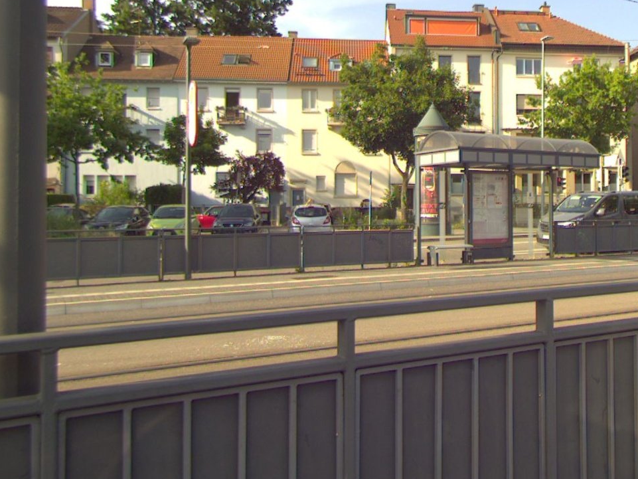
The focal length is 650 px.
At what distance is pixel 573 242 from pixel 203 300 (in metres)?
11.1

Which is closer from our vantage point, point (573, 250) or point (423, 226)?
point (573, 250)

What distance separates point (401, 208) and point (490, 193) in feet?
76.0

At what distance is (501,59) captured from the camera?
4735cm

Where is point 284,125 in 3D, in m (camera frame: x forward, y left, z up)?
(48.47, 2.44, 8.04)

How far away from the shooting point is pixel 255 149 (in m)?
43.4

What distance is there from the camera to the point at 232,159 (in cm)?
4240

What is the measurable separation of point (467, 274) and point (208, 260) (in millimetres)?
5149

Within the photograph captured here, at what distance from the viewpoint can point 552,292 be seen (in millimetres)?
10295

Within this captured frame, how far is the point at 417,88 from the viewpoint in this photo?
1390 inches

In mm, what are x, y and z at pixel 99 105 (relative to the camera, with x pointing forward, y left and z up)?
(24201, 7634, 4578)

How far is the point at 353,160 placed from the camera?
48435mm

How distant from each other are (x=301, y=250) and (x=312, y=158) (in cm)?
3472

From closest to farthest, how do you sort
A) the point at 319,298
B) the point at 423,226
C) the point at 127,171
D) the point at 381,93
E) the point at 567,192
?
the point at 319,298 → the point at 423,226 → the point at 381,93 → the point at 567,192 → the point at 127,171

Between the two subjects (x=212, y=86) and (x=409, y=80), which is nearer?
(x=409, y=80)

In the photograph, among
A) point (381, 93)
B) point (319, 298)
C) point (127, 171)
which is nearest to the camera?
point (319, 298)

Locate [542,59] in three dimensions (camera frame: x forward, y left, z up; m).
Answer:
(47.32, -16.99, 13.15)

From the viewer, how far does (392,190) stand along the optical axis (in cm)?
4266

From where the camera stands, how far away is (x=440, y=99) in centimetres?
3551

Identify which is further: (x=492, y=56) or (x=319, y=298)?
(x=492, y=56)

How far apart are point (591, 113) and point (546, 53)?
12096mm

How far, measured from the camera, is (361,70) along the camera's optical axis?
38.1 m

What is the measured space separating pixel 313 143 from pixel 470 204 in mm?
33439
